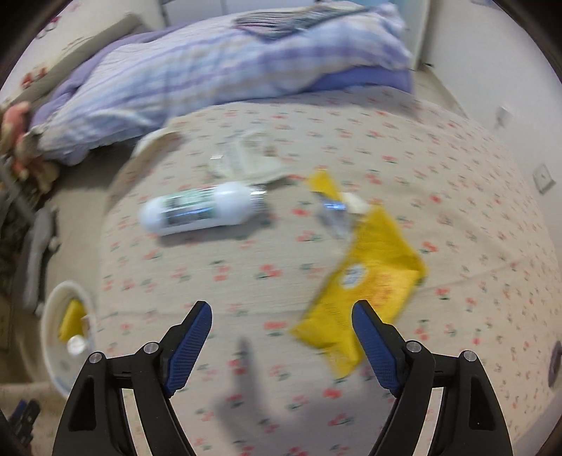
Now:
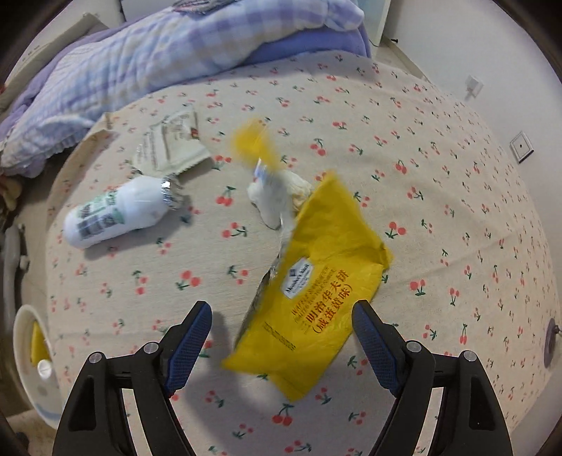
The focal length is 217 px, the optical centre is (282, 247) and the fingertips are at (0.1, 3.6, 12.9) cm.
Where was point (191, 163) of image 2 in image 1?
[273, 177]
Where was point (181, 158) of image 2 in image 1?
[264, 171]
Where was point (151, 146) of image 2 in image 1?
[235, 156]
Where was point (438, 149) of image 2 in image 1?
[466, 183]
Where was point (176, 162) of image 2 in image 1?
[260, 174]
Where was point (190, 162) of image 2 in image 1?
[272, 176]
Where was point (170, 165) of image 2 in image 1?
[254, 176]
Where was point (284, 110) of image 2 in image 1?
[343, 140]
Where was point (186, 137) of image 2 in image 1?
[261, 153]
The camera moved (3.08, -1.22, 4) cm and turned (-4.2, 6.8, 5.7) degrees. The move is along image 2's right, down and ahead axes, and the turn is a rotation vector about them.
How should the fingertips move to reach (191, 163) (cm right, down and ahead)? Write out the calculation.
In image 1: (273, 177)
Lens distortion: too large to triangulate
Estimated depth ≈ 15.1 cm
Right of the camera ≈ -7.2 cm
Down from the camera ≈ -6.6 cm
Offset = (right, down, depth) − fingertips = (-7.2, -6.6, 15.1) − (0.1, 3.6, 12.9) = (-7.3, -10.2, 2.2) cm
Is that point where the fingertips would close? no
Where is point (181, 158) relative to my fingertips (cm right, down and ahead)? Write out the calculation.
In image 1: (264, 171)
Lens distortion: too large to triangulate
Estimated depth ≈ 15.1 cm
Right of the camera ≈ -8.2 cm
Down from the camera ≈ -7.2 cm
Offset = (right, down, depth) − fingertips = (-8.2, -7.2, 15.1) − (0.1, 3.6, 12.9) = (-8.3, -10.8, 2.2) cm
Is that point where the fingertips would close? no
